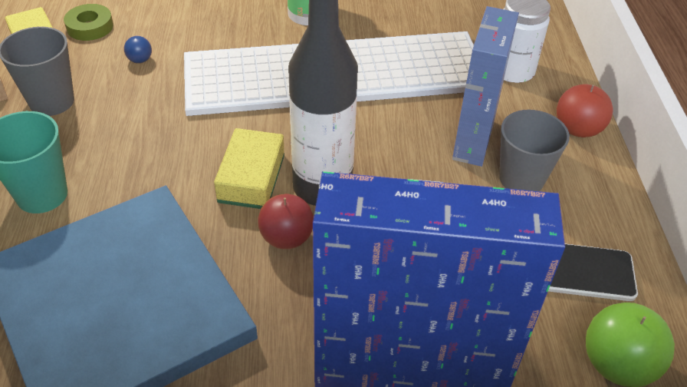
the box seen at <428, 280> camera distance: 0.567m.
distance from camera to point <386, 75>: 1.072m.
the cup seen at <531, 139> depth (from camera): 0.952m.
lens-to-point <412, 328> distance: 0.617m.
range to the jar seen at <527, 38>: 1.030m.
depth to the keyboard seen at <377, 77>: 1.073m.
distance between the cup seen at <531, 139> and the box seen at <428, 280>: 0.444m.
